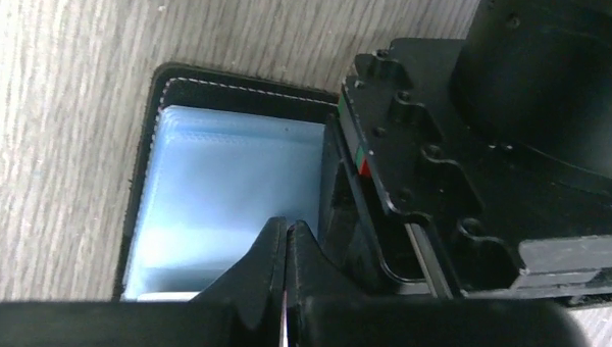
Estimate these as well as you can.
Please report the distance between the lens and the point at (452, 190).
3.6 inches
Distance of the point at (185, 335) from the lens?
1.3 inches
Which object has the greater depth, the point at (419, 96) or the point at (565, 53)?
the point at (419, 96)
What's the depth of the point at (335, 134) in this frame?
5.0 inches
